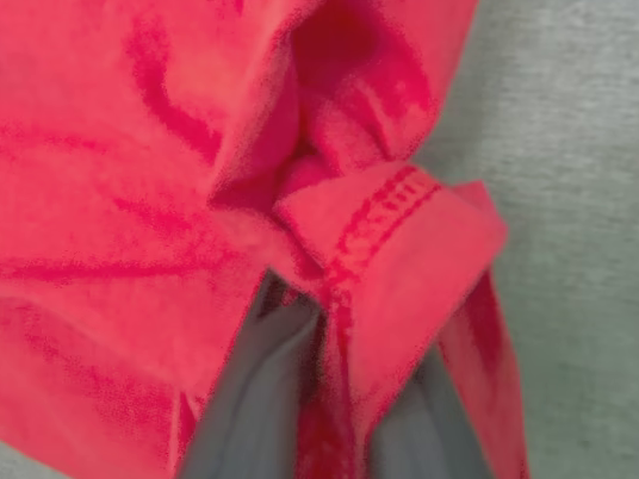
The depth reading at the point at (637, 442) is one hundred eighteen millimetres.
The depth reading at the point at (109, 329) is one hundred forty-eight millimetres.
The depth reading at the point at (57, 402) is one hundred sixty-two millimetres.
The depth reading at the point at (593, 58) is one hundred thirteen millimetres.
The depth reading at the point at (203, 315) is one hundred forty millimetres.
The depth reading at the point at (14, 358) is one hundred sixty-seven millimetres.
